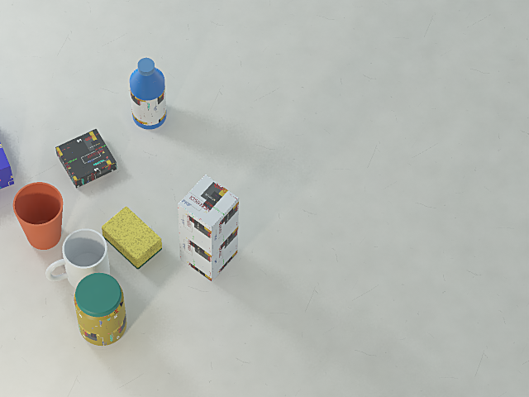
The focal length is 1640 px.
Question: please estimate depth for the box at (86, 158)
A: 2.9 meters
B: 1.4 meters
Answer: A

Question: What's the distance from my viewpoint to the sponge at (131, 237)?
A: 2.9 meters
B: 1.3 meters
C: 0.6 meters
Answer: A

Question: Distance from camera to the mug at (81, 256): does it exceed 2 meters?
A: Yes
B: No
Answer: A

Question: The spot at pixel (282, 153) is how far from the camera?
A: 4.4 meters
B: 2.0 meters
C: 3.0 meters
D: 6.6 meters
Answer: C

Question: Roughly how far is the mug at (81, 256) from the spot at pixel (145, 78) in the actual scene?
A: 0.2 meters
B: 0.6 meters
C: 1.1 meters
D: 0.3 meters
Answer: D

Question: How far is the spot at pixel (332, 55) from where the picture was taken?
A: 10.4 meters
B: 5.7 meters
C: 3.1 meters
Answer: C

